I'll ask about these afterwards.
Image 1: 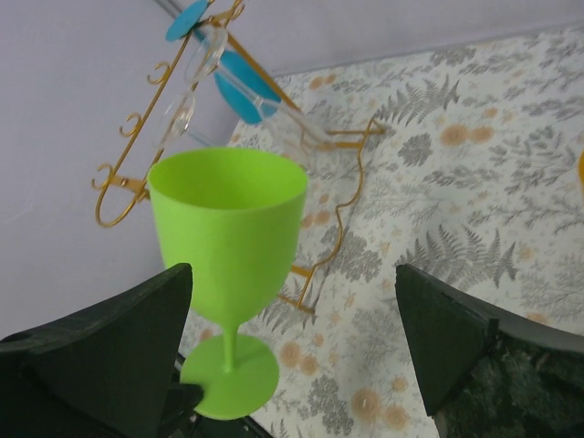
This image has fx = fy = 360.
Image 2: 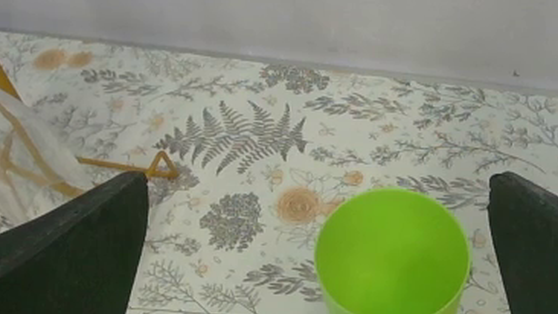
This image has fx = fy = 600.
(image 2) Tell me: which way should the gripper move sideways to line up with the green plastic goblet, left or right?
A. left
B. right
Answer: B
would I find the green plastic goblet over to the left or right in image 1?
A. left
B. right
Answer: A
